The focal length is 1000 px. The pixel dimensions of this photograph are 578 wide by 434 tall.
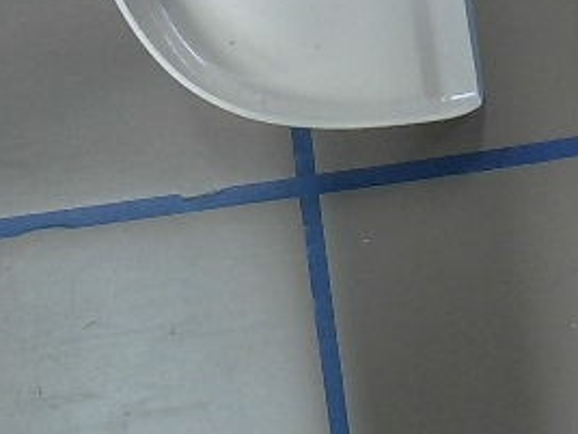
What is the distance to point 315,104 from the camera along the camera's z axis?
1.563ft

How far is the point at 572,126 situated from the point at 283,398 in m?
0.20

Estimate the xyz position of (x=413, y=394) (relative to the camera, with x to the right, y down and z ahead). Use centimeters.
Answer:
(6.3, 9.0, 50.2)

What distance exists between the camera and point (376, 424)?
1.644ft

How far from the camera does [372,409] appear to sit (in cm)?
50.1

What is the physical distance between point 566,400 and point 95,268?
248 millimetres

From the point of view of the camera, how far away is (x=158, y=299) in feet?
1.64

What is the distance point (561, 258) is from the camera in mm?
506

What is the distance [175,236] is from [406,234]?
0.12 m

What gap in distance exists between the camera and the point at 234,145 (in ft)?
1.65

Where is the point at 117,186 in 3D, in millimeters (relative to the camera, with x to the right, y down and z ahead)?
(-85, -15, 501)

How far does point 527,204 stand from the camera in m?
0.51

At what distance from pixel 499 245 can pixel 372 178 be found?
2.87 inches

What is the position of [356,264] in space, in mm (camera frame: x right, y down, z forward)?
(34, 24, 504)

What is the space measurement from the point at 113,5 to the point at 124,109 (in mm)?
50

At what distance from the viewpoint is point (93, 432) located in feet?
1.64

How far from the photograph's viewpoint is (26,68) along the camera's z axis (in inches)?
19.70

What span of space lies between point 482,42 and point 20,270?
256 mm
